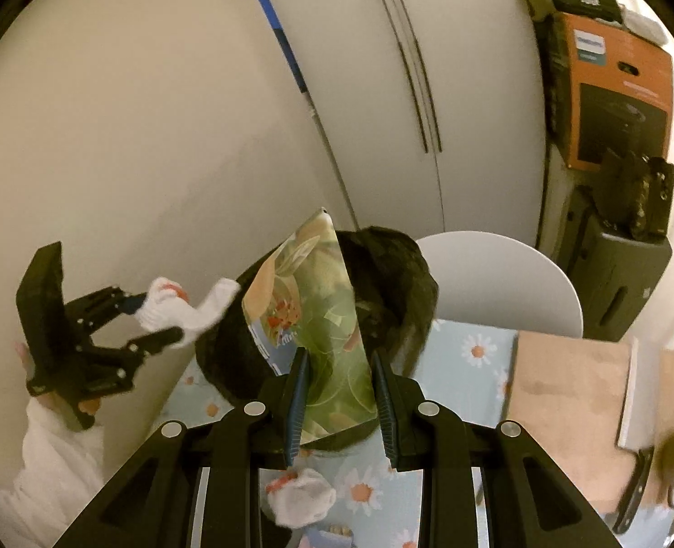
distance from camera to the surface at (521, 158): 89.9 centimetres
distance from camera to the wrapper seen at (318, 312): 11.8 centimetres
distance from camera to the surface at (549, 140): 76.6 centimetres
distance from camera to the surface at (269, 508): 27.8 centimetres
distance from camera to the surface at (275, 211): 79.4 centimetres
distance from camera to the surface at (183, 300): 21.8 centimetres
